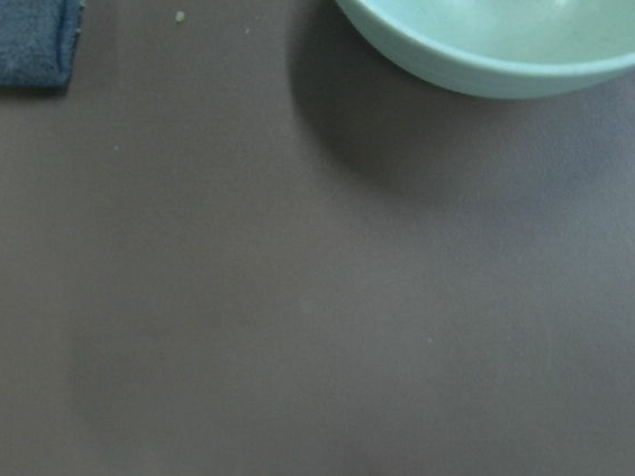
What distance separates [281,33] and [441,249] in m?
0.101

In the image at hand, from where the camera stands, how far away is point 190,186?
18.9 cm

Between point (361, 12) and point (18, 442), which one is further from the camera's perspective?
point (18, 442)

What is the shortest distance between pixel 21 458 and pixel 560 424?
181mm

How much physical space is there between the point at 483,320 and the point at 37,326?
0.509 ft

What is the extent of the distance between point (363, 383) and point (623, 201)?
11.1 centimetres

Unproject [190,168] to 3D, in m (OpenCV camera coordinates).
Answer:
(-0.046, -0.025, 0.190)

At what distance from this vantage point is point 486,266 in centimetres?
17.9

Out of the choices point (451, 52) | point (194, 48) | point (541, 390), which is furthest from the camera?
point (194, 48)

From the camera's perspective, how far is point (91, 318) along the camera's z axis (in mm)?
184

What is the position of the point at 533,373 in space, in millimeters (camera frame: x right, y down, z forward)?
(72, 45, 173)

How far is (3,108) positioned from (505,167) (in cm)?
18.7

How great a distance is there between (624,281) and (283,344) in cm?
11.9

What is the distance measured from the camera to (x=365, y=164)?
0.614 feet

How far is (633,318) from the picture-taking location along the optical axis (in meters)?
0.174

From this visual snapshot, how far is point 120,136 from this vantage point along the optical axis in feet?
0.635

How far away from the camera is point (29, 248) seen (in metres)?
0.189

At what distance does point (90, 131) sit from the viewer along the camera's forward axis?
194 millimetres

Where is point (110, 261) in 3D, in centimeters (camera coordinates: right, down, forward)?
(-7.3, 0.8, 18.6)

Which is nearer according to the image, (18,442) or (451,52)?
(451,52)

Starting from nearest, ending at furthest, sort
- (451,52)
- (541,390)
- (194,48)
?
(451,52), (541,390), (194,48)

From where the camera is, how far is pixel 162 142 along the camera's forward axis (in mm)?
192
